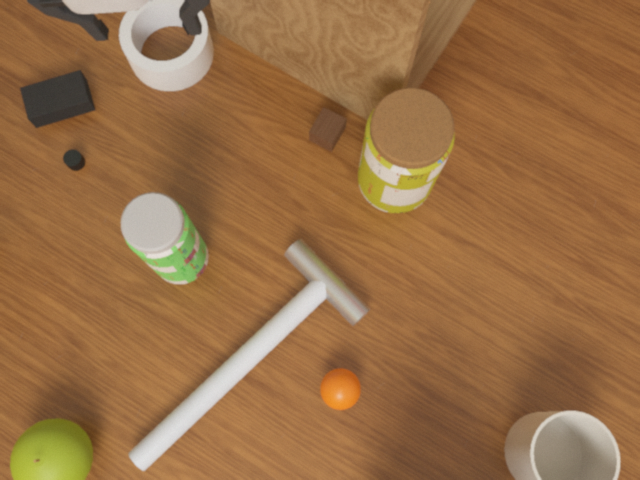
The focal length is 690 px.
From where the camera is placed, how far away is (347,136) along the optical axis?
0.825m

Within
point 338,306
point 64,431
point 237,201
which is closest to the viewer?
point 64,431

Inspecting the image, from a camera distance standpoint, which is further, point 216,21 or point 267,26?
point 216,21

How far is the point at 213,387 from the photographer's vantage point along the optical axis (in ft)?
2.379

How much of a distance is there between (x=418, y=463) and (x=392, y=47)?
428 millimetres

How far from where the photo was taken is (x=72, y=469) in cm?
67.1

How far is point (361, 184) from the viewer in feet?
2.573

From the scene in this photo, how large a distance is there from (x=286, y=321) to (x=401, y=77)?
0.282 metres

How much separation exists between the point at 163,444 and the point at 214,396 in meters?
0.070

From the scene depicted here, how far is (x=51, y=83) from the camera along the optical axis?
31.90 inches

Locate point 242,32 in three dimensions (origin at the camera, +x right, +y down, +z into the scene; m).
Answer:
(-0.092, -0.246, 0.818)

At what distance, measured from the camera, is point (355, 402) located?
722mm

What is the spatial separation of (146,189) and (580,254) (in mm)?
507

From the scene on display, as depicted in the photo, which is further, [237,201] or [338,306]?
[237,201]

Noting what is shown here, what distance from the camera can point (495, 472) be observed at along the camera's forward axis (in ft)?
2.395

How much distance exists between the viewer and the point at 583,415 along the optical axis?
65.7 cm

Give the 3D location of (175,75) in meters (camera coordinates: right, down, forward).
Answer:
(-0.168, -0.192, 0.804)
